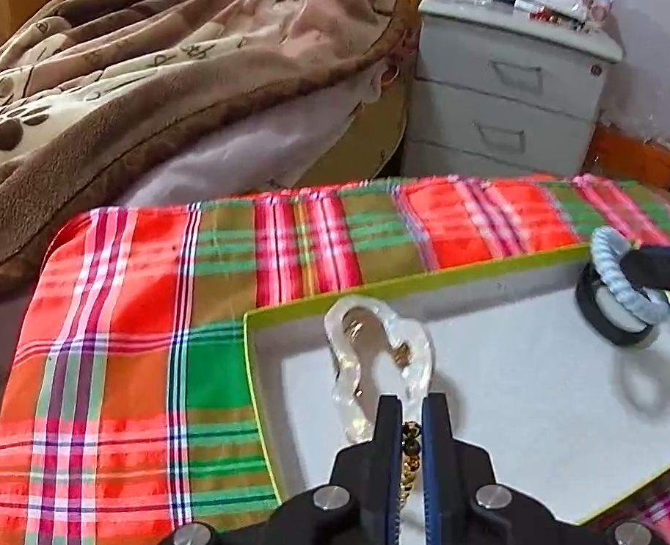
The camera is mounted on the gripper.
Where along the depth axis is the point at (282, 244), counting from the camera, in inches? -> 12.2 in.
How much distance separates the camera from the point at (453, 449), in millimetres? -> 92 mm.
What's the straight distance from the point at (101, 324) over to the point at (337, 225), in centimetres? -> 17.5 cm.
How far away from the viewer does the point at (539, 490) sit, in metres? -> 0.182 m.
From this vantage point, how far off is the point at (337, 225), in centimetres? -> 32.4 cm.
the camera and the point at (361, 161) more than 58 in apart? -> No.
